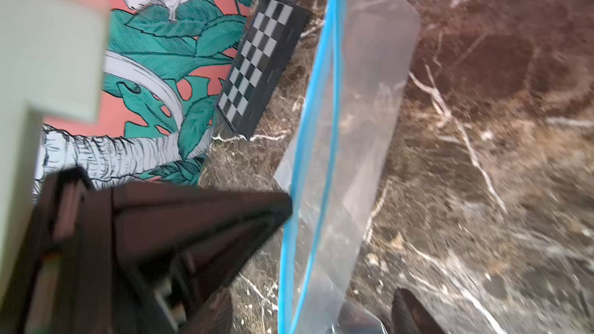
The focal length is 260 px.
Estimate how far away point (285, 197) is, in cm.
14.3
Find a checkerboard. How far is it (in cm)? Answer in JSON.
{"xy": [269, 40], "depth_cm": 46.0}
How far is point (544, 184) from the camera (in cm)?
20.1
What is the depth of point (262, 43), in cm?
47.1
